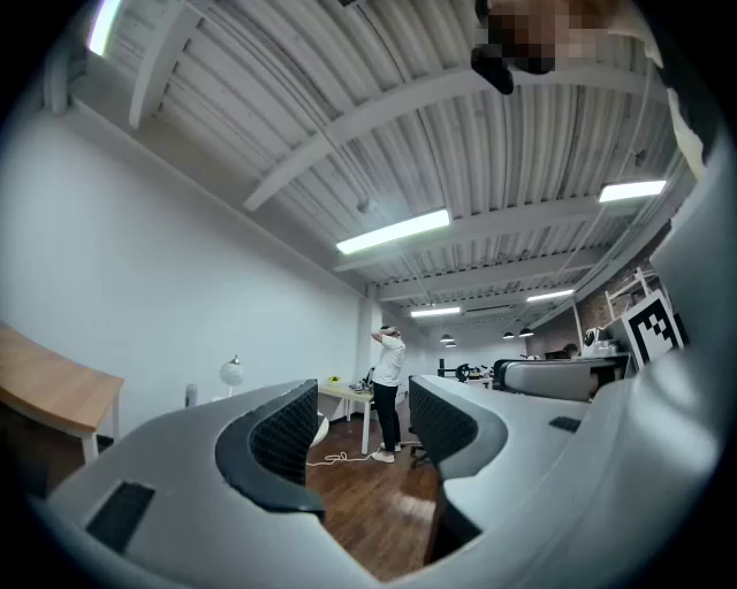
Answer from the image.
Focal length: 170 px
Q1. closer one? the surface at (449,283) / the surface at (370,254)
A1. surface at (370,254)

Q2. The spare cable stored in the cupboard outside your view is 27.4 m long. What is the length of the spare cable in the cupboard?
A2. 27.4 m

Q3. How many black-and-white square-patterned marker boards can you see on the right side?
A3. There is one marker board on the right side.

Q4. For the log: distance between the person at (390,385) and the surface at (294,299)? I need it in meters. Number only.
A4. 1.84

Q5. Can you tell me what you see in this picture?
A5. A wide-angle view between grey gripper jaws with black textured pads shows an office-like room with white walls, a wooden floor and a person in a white shirt and dark trousers standing near a table.

Q6. For the person at (390,385) and the surface at (210,345), how much farther from the camera is the first? I need it in meters. Number only.
A6. 0.61

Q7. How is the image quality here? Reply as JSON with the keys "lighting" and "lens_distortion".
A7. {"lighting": "bright, from ceiling lights", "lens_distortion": "strong fisheye"}

